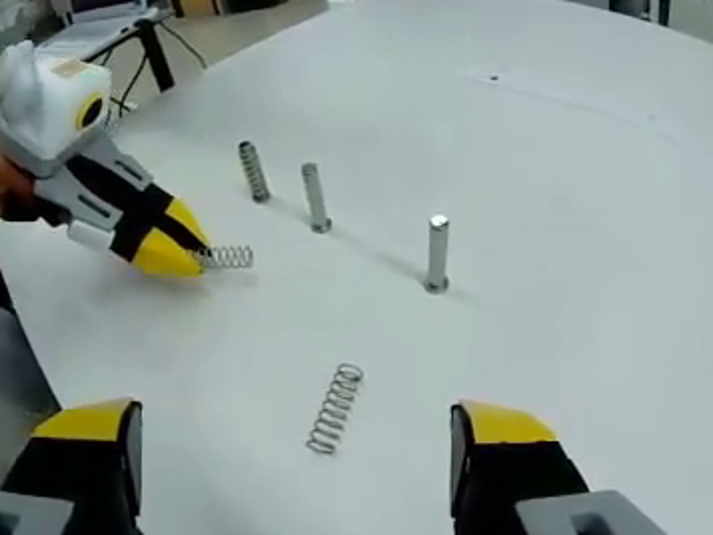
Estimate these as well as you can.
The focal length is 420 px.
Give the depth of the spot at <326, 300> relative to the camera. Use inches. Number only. 11.4
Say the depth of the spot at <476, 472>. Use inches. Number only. 3.2
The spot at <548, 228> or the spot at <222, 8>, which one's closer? spot at <548, 228>
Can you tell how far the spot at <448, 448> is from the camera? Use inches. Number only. 8.3
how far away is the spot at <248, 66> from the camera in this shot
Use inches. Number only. 25.4
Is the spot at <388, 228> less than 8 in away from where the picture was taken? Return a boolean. False
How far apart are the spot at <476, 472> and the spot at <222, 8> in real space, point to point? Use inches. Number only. 213.0
